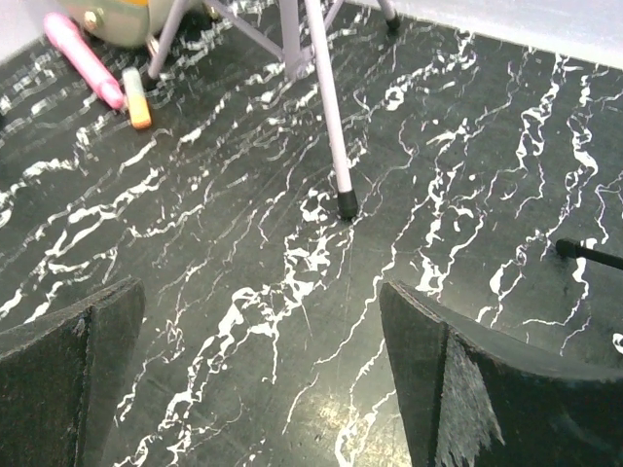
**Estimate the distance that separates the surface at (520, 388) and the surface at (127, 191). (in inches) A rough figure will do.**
18 in

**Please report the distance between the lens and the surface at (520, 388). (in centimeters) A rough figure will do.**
7 cm

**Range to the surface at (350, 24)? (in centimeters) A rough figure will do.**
63 cm

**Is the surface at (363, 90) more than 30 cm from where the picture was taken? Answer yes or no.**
yes

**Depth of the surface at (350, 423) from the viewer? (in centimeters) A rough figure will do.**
32 cm

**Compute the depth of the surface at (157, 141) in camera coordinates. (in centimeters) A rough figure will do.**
50 cm

